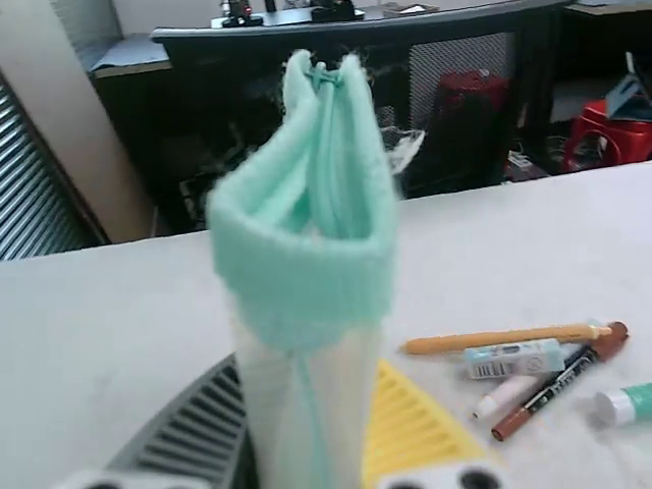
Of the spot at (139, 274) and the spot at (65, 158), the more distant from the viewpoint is the spot at (65, 158).
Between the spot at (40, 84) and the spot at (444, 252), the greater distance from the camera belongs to the spot at (40, 84).
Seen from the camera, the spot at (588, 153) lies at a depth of 165.7 cm.
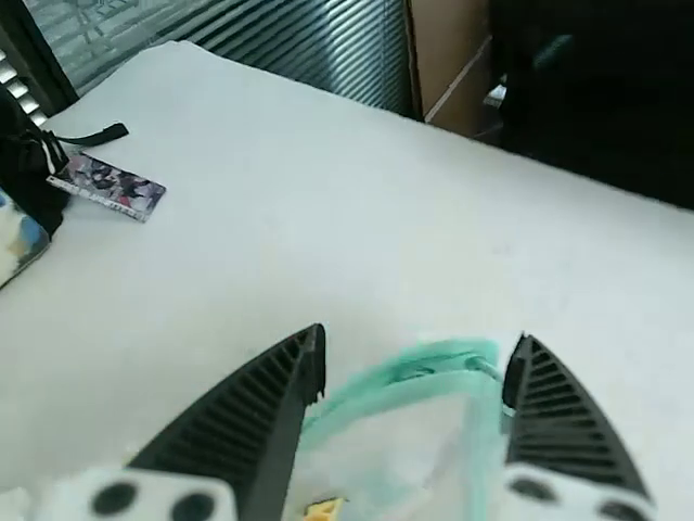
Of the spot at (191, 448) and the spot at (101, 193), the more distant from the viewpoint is the spot at (101, 193).
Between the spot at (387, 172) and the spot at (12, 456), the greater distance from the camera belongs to the spot at (387, 172).
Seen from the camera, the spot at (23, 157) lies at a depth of 44.8 cm.
